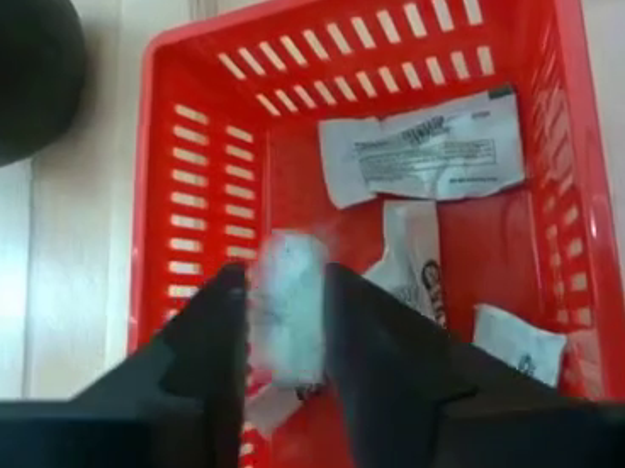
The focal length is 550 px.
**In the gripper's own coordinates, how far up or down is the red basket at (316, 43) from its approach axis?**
4.2 cm up.

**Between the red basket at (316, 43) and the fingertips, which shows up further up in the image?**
The red basket at (316, 43).

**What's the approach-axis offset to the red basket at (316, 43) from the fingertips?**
6.5 cm.

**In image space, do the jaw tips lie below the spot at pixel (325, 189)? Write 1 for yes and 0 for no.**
1.

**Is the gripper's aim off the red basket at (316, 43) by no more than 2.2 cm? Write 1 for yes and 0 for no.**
0

